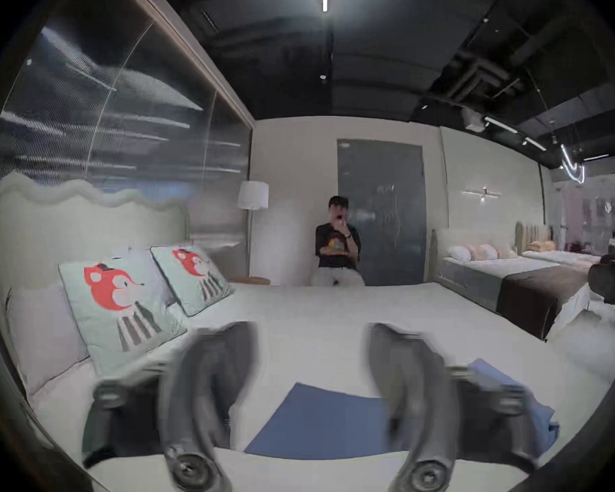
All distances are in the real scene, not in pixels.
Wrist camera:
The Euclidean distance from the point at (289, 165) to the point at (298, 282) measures 6 ft.
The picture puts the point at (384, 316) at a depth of 3 ft.
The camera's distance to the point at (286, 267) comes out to 10 ft.
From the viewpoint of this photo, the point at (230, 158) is 7 ft away.
